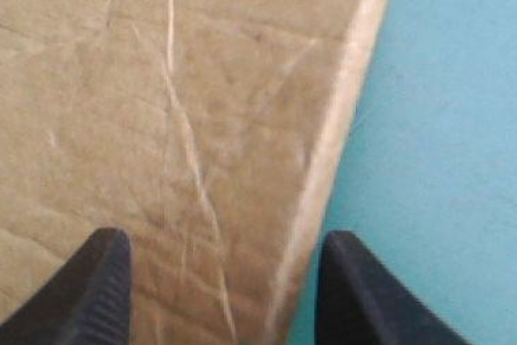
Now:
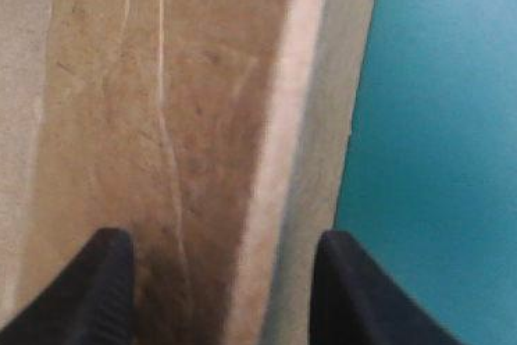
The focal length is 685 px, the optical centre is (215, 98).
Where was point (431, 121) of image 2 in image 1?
[412, 129]
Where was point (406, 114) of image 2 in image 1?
[393, 121]
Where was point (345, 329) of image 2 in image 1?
on the gripper
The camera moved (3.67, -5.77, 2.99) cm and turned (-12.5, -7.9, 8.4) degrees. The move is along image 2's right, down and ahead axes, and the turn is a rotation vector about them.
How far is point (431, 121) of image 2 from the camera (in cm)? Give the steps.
Match in image 1: (412, 129)
Lens distortion: small
Without the rotation = (412, 129) rotated by (12.5, 7.9, -8.4) degrees = (515, -63)
Shift in y = -63 - 121 = -184 px
Pixels from centre = -63 - 98 = -161 px
Depth = (focal length * move down - pixels from centre * move ahead) / shift = (685 * (-5.77) - (-161) * 2.99) / (-184) = (-3952.45 - (-481.39)) / (-184) = -3471.06 / (-184) = 18.9 cm
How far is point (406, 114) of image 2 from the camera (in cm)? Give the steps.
Match in image 1: (393, 121)
Lens distortion: small
Without the rotation = (393, 121) rotated by (12.5, 7.9, -8.4) degrees = (494, -68)
Shift in y = -68 - 114 = -182 px
Pixels from centre = -68 - 98 = -166 px
Depth = (focal length * move down - pixels from centre * move ahead) / shift = (685 * (-5.77) - (-166) * 2.99) / (-182) = (-3952.45 - (-496.34)) / (-182) = -3456.11 / (-182) = 19.0 cm
